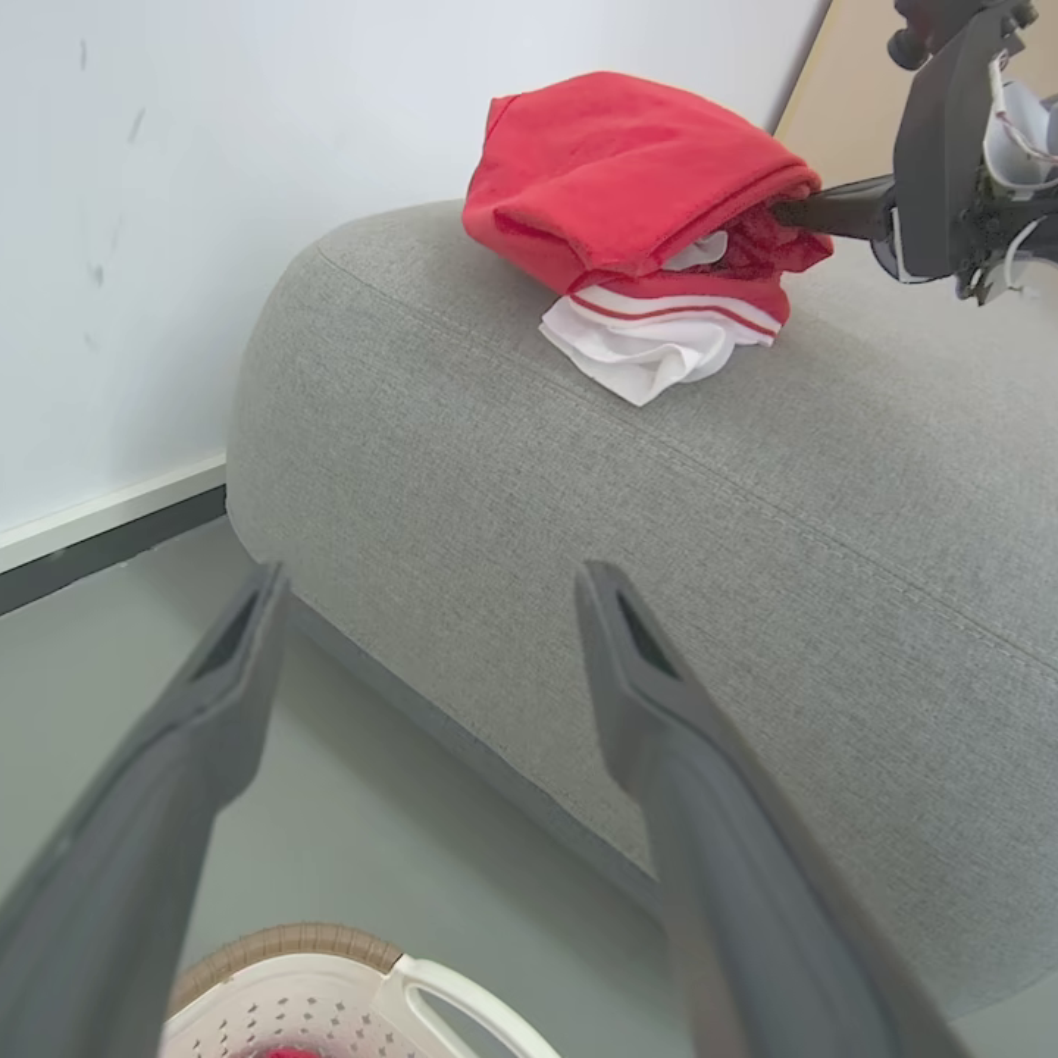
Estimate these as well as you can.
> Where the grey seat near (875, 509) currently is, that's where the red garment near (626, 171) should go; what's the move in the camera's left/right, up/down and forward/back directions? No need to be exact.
11 cm right, 16 cm down, 1 cm back
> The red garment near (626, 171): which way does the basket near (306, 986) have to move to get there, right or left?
right
